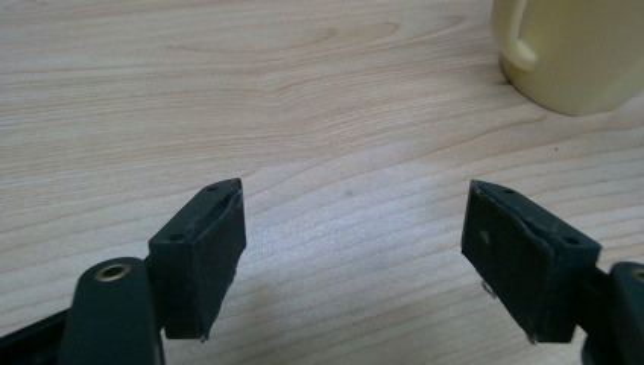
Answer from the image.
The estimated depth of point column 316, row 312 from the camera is 11.5cm.
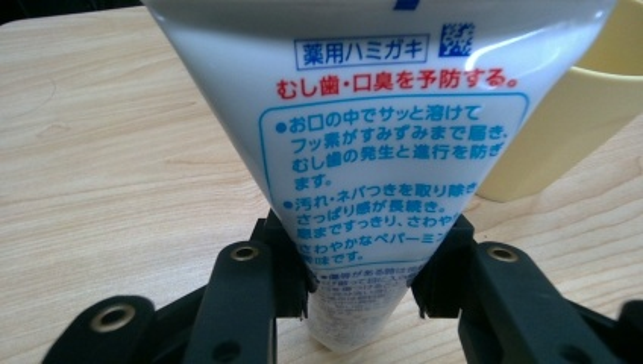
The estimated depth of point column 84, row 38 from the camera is 31.3cm.
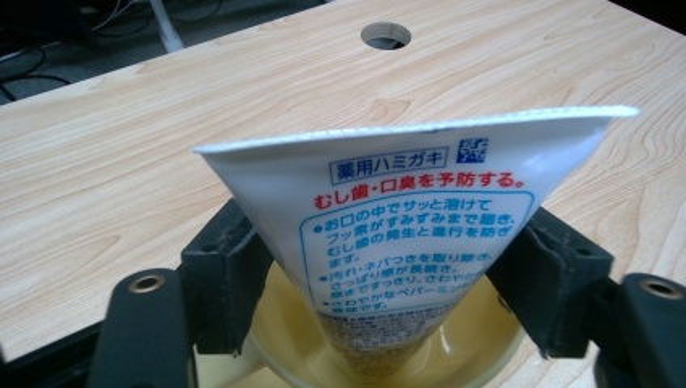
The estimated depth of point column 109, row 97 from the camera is 28.8cm.
